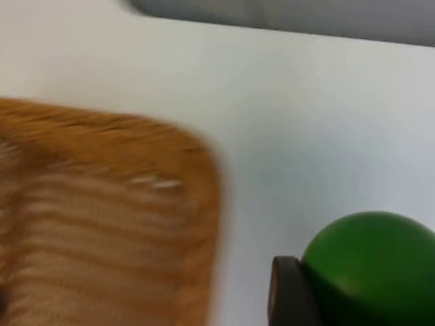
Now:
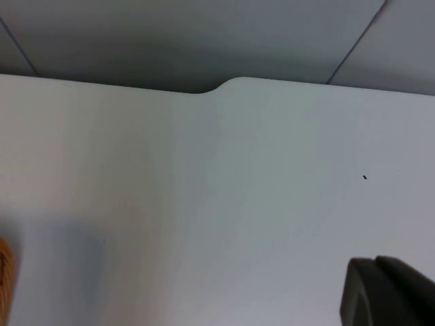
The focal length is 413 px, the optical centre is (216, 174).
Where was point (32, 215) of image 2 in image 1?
[283, 193]
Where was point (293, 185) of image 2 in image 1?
out of view
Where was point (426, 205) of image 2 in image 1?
out of view
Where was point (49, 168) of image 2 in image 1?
[305, 139]
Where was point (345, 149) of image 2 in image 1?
out of view
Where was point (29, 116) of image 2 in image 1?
[284, 75]
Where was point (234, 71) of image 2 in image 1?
out of view
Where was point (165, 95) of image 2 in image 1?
out of view
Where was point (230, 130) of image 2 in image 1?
out of view
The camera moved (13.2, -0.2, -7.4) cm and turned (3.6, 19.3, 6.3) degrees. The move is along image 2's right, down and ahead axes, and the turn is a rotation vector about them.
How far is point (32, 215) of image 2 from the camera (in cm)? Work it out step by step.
In image 1: (283, 193)
Lens distortion: small
With the camera's turn undone = (283, 193) rotated by (-3.6, -19.3, -6.3) degrees = (146, 220)
Parallax in x = 146 - 32 = 114 px
Pixels from centre = 146 - 216 = -70 px
Depth = (focal length * move right - pixels from centre * move ahead) / parallax = (413 * 13.2 - (-70) * (-7.4)) / 114 = (5451.6 - 518) / 114 = 4933.6 / 114 = 43.3 cm
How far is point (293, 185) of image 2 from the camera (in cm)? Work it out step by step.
In image 1: out of view, so can't triangulate
Estimated depth ~ 47.6 cm
